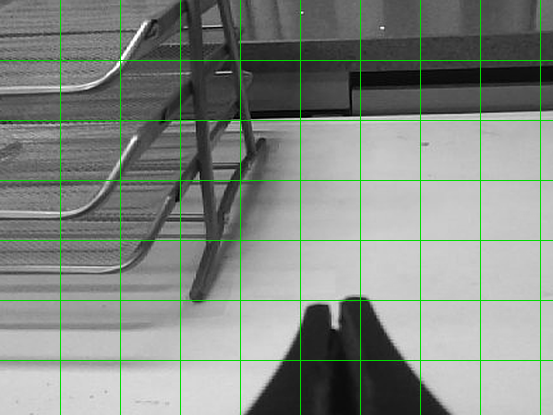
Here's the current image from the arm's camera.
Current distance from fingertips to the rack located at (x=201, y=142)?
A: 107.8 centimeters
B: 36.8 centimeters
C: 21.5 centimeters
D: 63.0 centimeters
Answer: B
